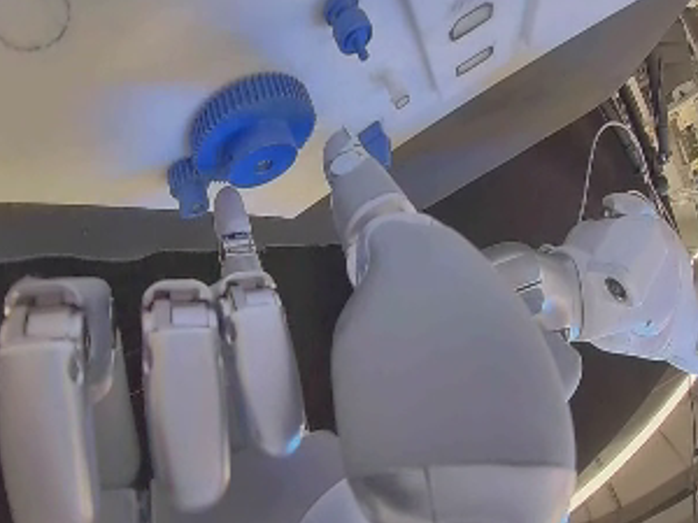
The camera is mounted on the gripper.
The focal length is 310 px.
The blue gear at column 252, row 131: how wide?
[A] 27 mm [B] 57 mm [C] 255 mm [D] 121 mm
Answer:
[B] 57 mm
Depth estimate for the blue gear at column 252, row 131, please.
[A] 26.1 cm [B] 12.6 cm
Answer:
[B] 12.6 cm
